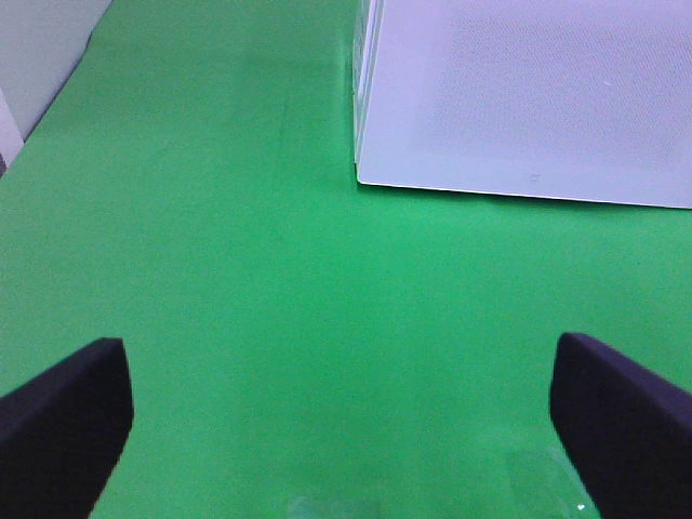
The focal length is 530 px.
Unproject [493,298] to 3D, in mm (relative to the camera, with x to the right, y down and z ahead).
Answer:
(129, 54, 460)

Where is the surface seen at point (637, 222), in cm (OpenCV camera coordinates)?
(29.4, -1.4, 53.9)

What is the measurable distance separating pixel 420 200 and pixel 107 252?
11.64 inches

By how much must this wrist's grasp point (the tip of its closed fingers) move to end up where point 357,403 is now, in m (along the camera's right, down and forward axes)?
(0.010, 0.089, 0.265)

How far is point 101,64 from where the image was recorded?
2.206ft

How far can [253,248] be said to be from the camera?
48.2 cm

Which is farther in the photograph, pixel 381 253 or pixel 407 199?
pixel 407 199

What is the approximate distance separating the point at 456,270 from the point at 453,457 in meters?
0.168

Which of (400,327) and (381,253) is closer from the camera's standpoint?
(400,327)

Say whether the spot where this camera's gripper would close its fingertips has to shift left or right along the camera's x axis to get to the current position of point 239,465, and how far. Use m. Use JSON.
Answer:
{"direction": "left", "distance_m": 0.068}

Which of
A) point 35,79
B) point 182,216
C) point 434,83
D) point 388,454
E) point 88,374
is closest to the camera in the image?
point 88,374

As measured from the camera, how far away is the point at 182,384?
38.7cm

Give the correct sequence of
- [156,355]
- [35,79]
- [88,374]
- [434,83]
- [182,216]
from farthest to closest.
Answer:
[35,79]
[182,216]
[434,83]
[156,355]
[88,374]

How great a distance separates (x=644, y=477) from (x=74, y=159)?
0.572m

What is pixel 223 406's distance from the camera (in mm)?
378

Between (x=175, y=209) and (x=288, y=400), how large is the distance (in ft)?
0.736

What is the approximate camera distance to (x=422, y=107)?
1.526 ft

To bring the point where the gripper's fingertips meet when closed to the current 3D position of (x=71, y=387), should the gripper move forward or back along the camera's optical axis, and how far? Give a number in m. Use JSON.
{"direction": "back", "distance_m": 0.025}

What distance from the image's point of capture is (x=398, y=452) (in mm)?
364

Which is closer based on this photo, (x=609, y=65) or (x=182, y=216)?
(x=609, y=65)

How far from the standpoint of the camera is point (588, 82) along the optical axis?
452 millimetres

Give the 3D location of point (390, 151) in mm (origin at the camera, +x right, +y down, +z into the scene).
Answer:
(44, -79, 500)

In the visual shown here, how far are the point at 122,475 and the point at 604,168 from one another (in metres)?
0.480

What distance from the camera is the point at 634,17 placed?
16.27 inches

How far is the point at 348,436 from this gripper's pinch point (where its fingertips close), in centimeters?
27.0

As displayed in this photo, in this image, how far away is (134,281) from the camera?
0.446 metres

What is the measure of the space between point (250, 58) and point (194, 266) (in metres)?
0.356
